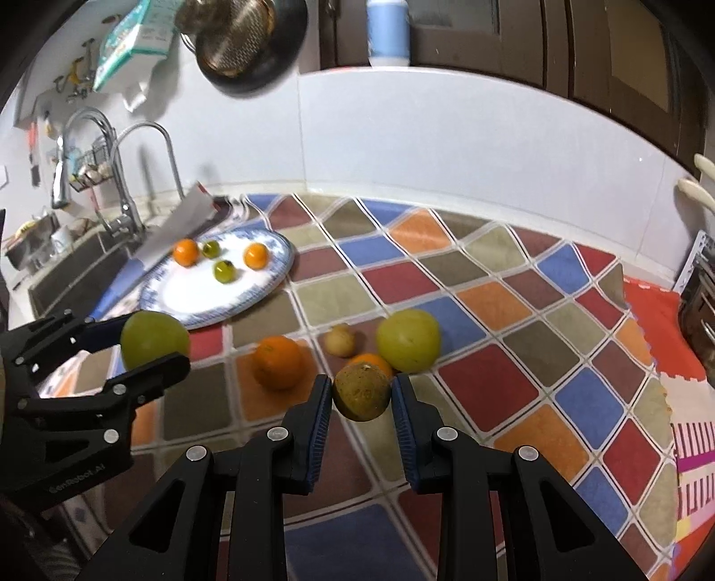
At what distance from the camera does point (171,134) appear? 412 mm.
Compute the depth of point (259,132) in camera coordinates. 381 mm.
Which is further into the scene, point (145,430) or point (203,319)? Point (203,319).
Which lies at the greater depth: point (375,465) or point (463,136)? Point (463,136).
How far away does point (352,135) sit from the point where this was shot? 349 mm.
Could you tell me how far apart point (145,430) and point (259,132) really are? 460 mm.
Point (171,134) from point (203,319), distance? 509 mm.
